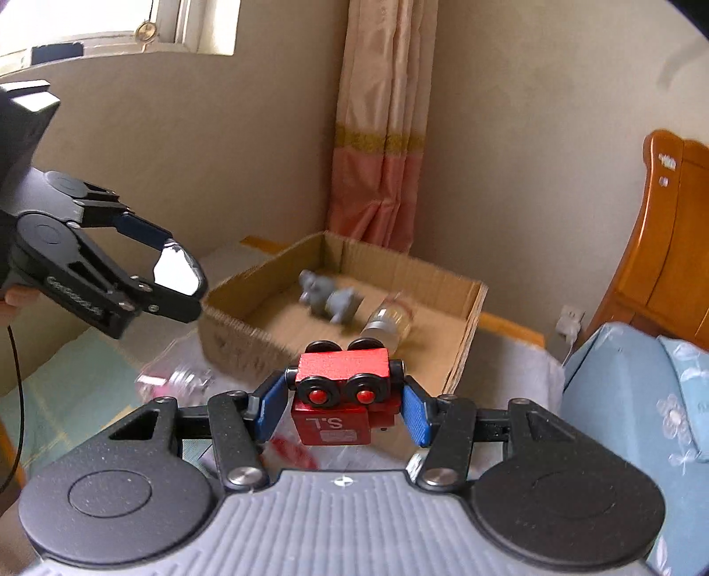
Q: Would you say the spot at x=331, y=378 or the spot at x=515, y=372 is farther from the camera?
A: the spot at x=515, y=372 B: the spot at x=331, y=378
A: A
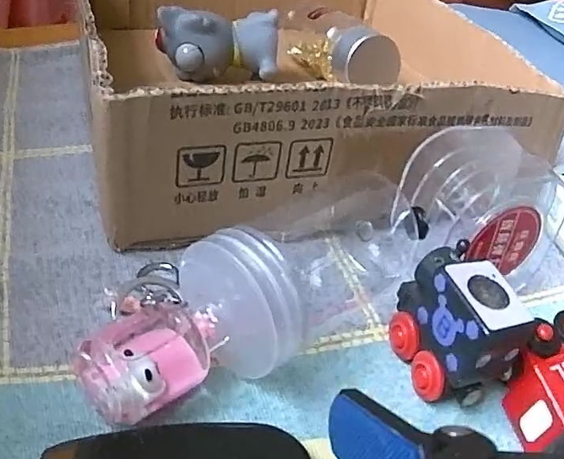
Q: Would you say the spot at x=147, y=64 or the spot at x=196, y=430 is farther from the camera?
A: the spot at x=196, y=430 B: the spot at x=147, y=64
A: B
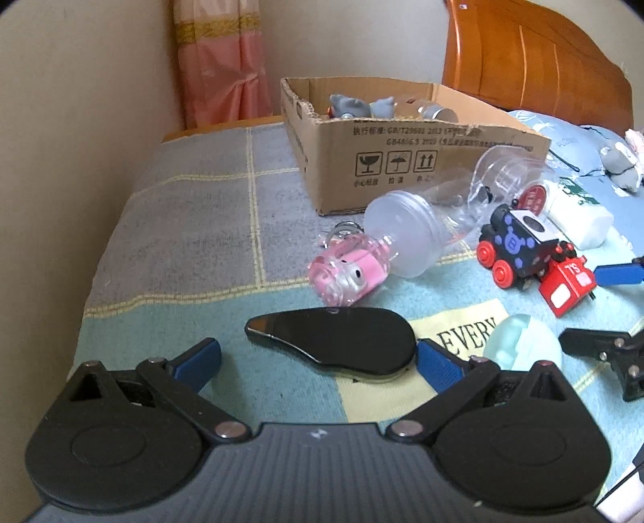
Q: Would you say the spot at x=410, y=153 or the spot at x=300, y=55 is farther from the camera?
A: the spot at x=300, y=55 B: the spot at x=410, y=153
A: A
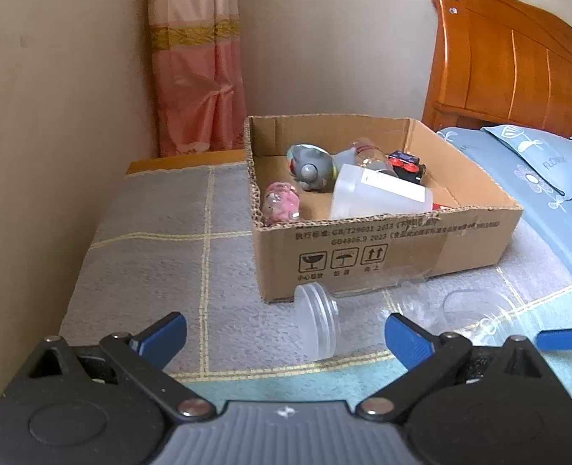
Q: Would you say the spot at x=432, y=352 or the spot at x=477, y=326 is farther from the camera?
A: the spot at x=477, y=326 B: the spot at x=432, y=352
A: A
